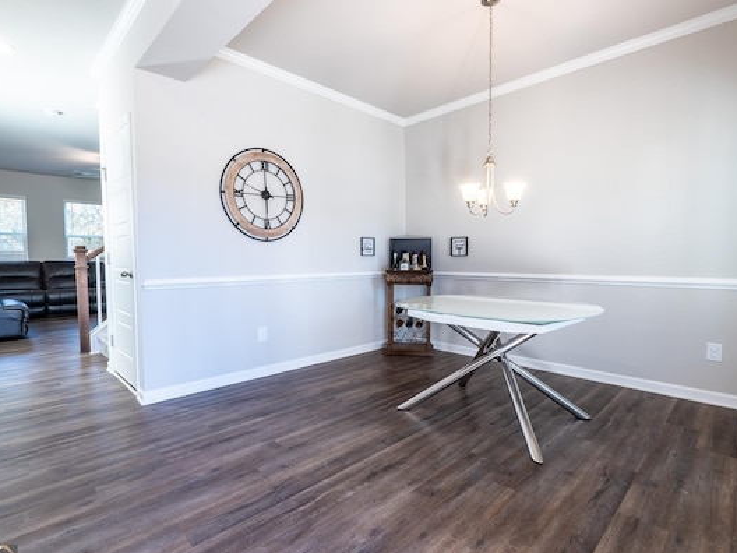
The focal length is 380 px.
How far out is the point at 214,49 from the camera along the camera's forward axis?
2343 mm

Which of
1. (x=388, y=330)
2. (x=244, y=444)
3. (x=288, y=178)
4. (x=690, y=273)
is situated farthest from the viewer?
(x=388, y=330)

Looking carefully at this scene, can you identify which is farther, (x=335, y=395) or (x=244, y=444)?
(x=335, y=395)

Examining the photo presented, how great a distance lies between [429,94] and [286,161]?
5.02ft

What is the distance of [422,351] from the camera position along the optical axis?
3.84 meters

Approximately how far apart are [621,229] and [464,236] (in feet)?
4.50

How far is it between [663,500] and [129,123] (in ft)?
11.9

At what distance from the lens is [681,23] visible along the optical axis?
8.22ft

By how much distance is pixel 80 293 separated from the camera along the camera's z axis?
406cm

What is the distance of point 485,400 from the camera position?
262cm

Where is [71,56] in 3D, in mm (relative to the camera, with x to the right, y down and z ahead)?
(-2321, -1720, 2988)

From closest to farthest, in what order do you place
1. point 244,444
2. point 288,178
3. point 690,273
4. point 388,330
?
1. point 244,444
2. point 690,273
3. point 288,178
4. point 388,330

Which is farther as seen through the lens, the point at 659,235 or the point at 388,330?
the point at 388,330

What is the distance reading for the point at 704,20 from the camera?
2.44 m

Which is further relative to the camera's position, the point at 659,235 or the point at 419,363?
the point at 419,363

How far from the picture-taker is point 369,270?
13.2ft

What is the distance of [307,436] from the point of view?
2135 millimetres

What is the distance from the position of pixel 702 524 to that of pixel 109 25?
418 centimetres

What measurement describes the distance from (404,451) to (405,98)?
3187mm

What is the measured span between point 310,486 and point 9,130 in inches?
229

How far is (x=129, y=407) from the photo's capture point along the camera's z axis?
2.58 meters

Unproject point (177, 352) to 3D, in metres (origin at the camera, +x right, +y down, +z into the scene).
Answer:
(-1.38, 0.55, 2.75)

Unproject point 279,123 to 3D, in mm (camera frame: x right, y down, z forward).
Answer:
(-756, -1305, 3228)
